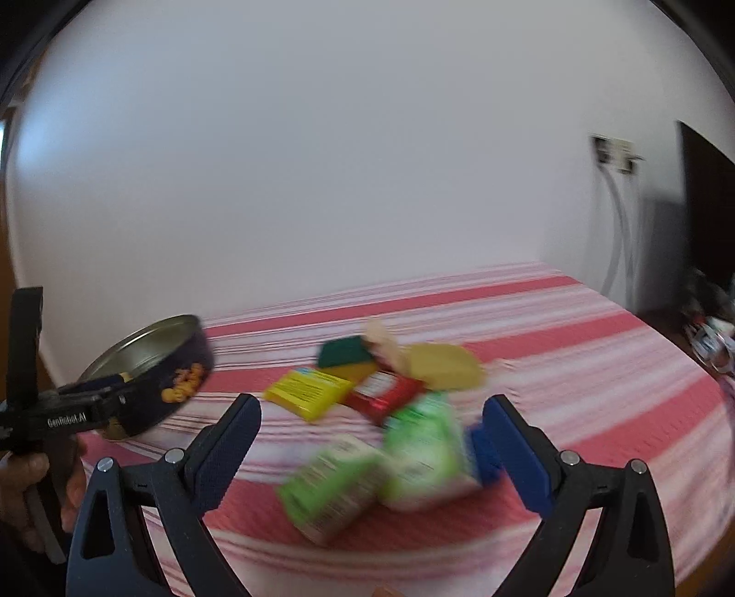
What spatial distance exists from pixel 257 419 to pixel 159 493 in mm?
62

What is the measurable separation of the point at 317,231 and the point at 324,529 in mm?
493

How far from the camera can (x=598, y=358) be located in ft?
0.786

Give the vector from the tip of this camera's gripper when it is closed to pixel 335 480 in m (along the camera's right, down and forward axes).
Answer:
(-0.021, 0.067, 0.019)

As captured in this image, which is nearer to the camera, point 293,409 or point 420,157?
point 293,409

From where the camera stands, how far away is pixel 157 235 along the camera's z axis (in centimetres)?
52.1

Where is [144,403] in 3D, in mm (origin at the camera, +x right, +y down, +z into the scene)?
(-268, 113, 247)

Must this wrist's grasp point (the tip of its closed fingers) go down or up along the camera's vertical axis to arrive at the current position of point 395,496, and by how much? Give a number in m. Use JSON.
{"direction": "down", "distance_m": 0.074}

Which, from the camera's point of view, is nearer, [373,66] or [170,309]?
[373,66]

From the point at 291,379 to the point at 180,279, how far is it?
48.2cm

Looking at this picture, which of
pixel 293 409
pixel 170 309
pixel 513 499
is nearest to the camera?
pixel 513 499

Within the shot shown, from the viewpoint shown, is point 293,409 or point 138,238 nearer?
point 293,409

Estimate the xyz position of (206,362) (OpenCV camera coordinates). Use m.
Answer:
(-0.231, 0.075, 0.353)

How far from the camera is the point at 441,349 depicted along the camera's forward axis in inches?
10.95

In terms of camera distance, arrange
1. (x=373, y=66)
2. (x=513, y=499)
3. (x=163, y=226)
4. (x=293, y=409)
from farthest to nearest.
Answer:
(x=163, y=226), (x=373, y=66), (x=293, y=409), (x=513, y=499)

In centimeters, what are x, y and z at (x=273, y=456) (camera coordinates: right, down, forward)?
(-8.3, 13.0, 21.6)

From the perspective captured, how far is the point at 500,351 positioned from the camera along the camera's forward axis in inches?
11.88

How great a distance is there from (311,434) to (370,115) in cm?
51.8

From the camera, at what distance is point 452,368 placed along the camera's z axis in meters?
0.249

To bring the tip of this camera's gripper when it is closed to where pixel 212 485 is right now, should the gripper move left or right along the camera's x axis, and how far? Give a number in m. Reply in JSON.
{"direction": "left", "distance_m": 0.049}

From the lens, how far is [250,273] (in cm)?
56.0

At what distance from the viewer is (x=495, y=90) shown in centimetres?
40.7

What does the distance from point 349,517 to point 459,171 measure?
557 millimetres

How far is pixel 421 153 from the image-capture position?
469mm

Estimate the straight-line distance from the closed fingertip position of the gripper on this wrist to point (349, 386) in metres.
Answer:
0.138

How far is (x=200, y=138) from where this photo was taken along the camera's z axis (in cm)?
43.4

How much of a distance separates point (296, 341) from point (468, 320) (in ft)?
0.825
